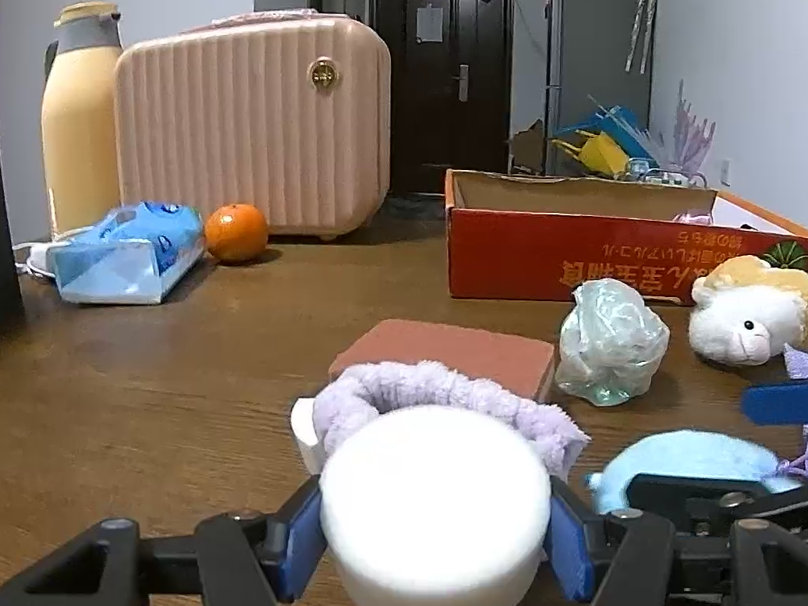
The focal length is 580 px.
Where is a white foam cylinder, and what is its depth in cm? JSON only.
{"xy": [434, 520], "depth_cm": 12.6}
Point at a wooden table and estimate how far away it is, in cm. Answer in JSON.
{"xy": [129, 388], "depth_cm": 31.4}
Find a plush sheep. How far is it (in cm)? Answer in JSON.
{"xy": [753, 310], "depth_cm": 33.4}
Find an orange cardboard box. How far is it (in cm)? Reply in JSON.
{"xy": [597, 263], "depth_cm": 43.8}
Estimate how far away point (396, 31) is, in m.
4.36
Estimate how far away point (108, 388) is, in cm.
31.1
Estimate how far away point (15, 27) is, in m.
2.42
